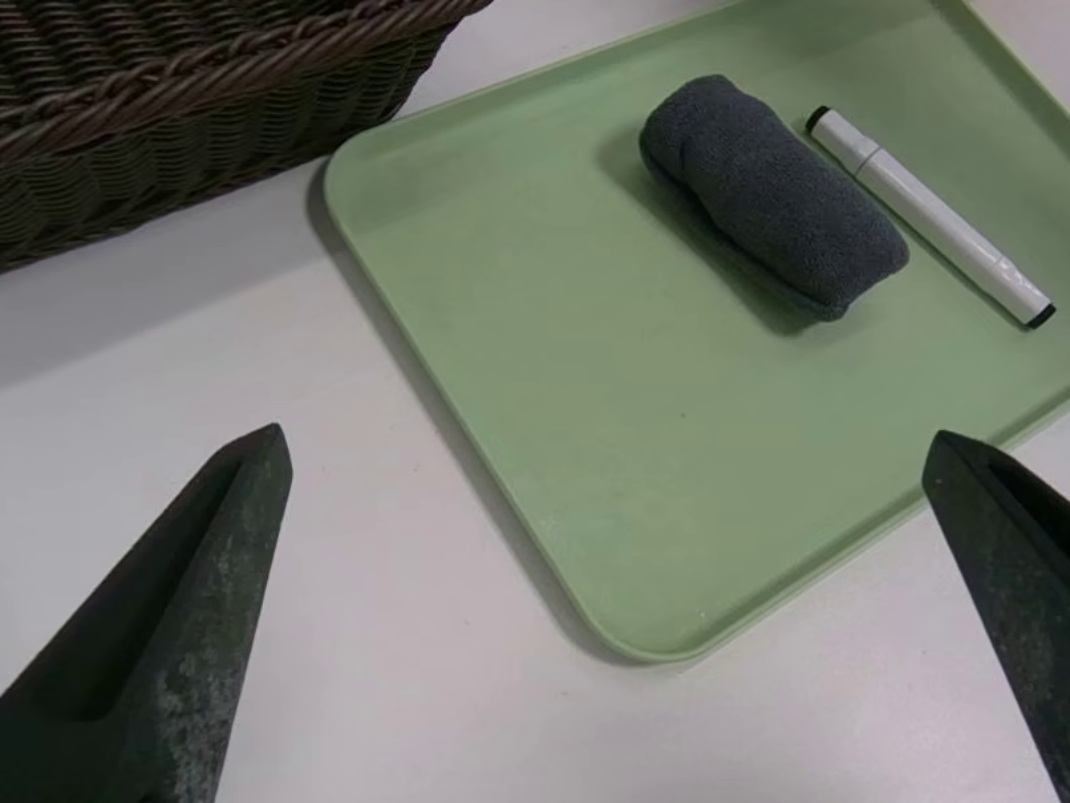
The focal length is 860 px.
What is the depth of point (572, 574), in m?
0.34
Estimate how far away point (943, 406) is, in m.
0.39
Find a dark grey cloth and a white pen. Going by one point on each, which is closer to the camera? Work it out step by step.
Dark grey cloth: pixel (791, 214), depth ≈ 36.0 cm
White pen: pixel (998, 274), depth ≈ 40.5 cm
Compare the depths: 36.0 < 40.5
Closer: dark grey cloth
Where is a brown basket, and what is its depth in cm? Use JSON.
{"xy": [142, 101], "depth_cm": 27.0}
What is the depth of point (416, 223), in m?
0.38
